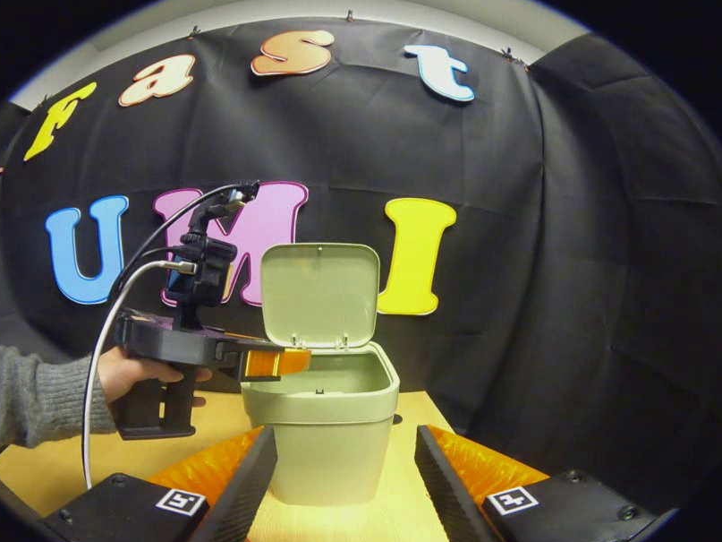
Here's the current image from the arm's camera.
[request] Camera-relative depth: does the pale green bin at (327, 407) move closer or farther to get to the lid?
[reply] Farther
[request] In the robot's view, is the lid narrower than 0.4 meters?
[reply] Yes
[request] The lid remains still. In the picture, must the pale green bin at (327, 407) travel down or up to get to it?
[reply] Up
